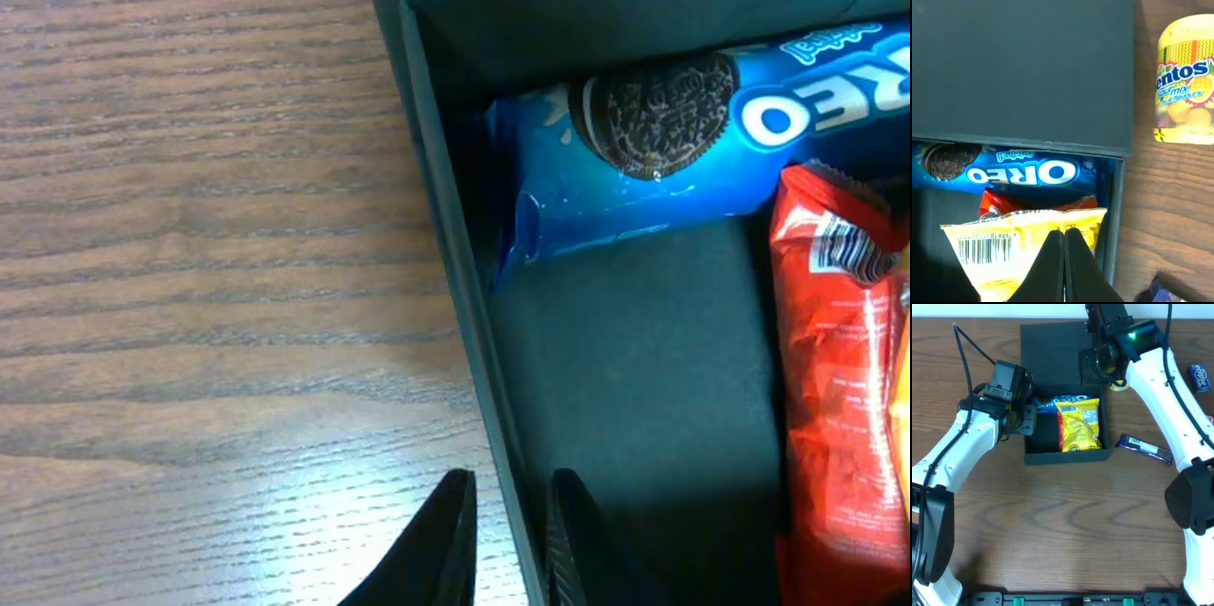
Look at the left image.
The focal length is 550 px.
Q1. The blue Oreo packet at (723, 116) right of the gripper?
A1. Yes

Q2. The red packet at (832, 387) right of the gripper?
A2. Yes

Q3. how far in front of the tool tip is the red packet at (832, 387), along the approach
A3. 4.1 centimeters

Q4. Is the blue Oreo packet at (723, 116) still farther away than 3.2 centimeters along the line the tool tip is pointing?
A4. Yes

